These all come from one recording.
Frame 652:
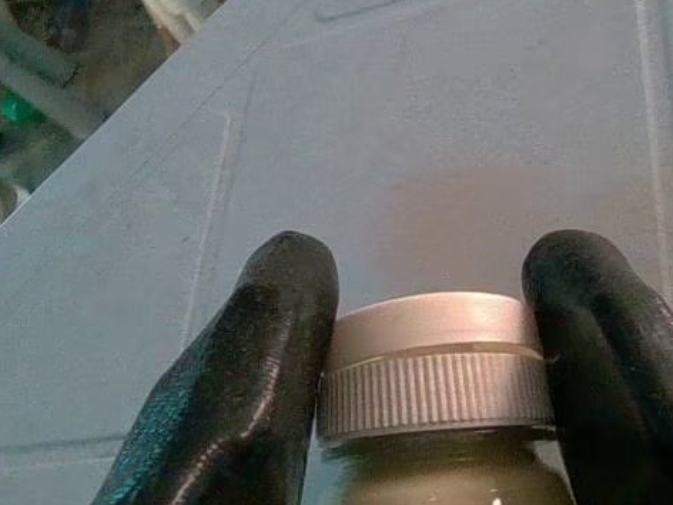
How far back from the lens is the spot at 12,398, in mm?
159 millimetres
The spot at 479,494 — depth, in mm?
70 millimetres
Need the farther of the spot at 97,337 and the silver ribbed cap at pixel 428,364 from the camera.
the spot at 97,337
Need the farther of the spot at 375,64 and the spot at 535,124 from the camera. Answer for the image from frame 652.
the spot at 375,64
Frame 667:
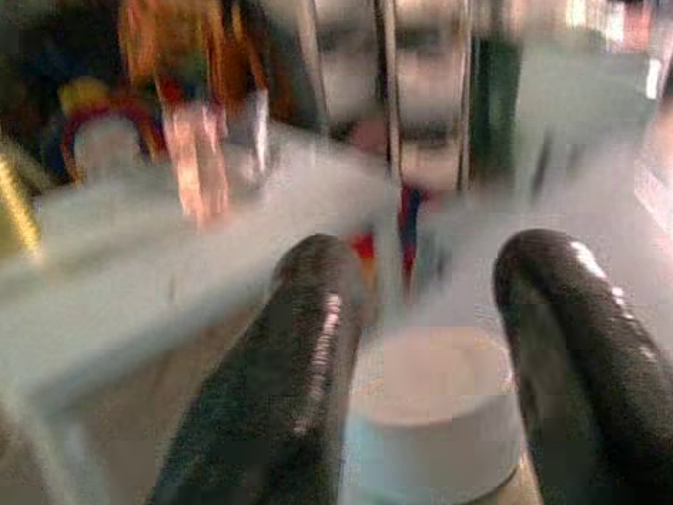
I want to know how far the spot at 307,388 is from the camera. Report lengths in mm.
65 millimetres
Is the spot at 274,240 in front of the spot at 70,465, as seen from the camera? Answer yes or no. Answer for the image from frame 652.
yes
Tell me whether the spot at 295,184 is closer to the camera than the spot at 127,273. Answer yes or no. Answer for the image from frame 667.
no
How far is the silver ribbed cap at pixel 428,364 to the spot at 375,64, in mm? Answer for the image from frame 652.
107 millimetres
